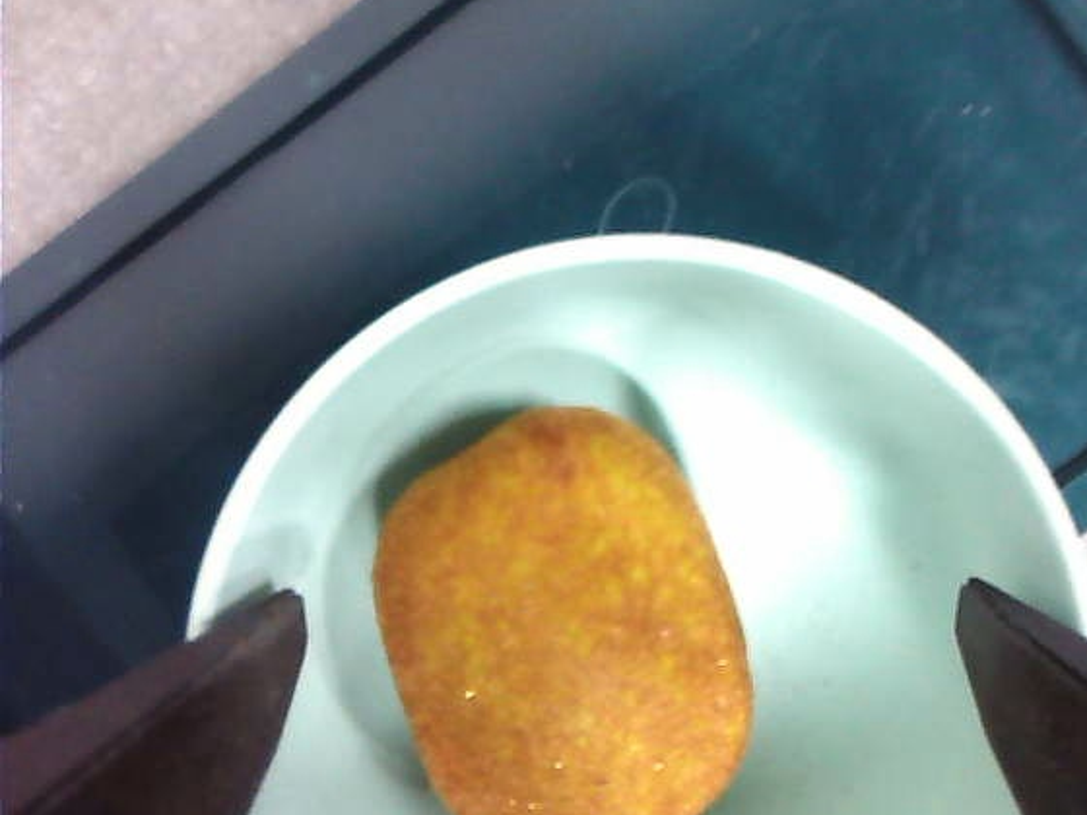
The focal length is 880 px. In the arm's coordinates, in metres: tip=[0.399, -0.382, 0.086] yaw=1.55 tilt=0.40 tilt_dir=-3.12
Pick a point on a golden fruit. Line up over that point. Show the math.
Golden fruit: pixel (565, 635)
Where the gripper would land: (643, 596)
Error right in the picture ~ -0.012 m
Error up in the picture ~ -0.005 m
Picture right, in the arm's axes = (cos(yaw), sin(yaw)) = (cos(1.55), sin(1.55)) = (0.021, 1.000)
Picture up, in the arm's axes = (-sin(yaw), cos(yaw)) = (-1.000, 0.021)
Move = error right * picture right + error up * picture up = -0.012 * (0.021, 1.000) + (-0.005) * (-1.000, 0.021) = (0.005, -0.012) m
Target = tip + move = (0.399, -0.382) + (0.005, -0.012) = (0.404, -0.394) m
Length of the move = sqrt(0.005**2 + (-0.012)**2) = 0.013 m
Lined up to begin with (within 0.02 m)? 0.013 < 0.02, so yes
